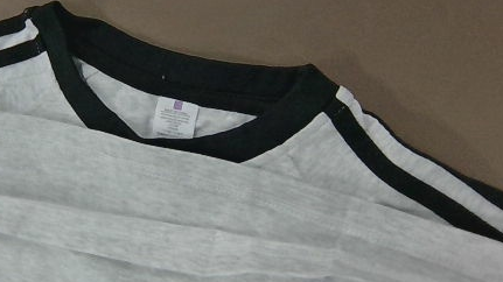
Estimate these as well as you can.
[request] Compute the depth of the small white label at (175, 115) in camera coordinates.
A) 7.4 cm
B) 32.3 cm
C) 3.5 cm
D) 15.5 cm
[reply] B
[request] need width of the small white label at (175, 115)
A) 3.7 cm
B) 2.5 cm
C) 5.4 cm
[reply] B
